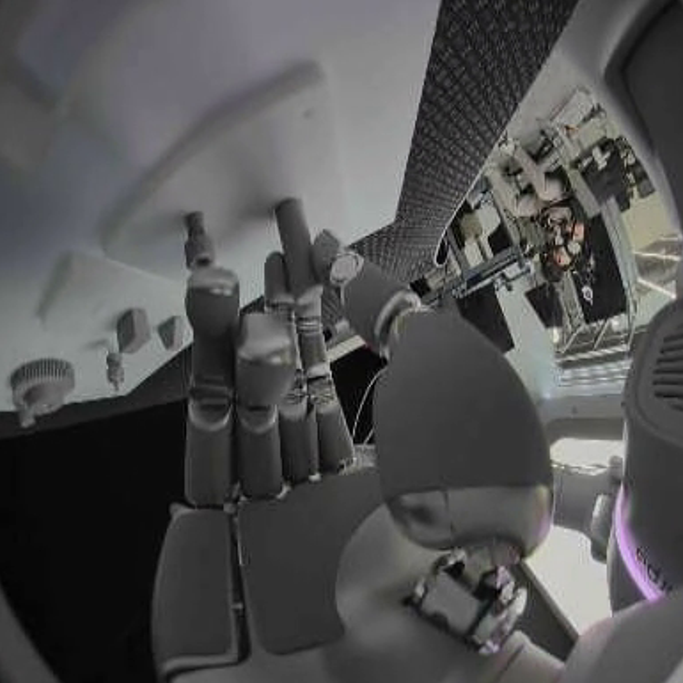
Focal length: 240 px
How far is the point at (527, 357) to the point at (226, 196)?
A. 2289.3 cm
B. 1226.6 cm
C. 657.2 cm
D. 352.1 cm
D.

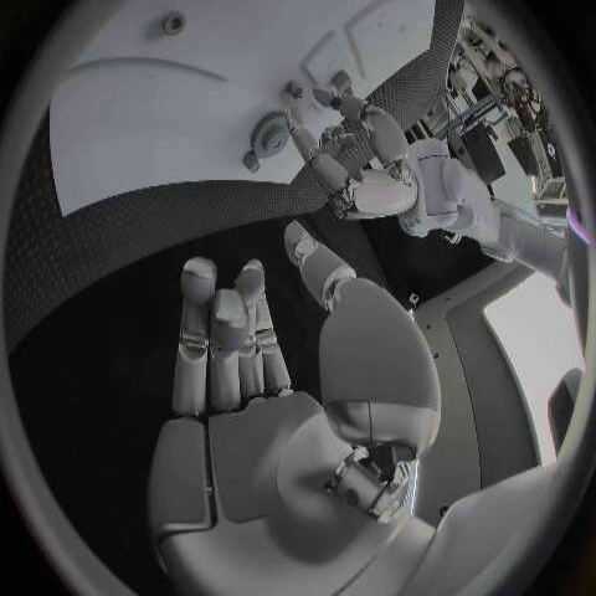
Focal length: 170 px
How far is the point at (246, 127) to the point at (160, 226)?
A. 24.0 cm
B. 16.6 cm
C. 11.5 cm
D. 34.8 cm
B.

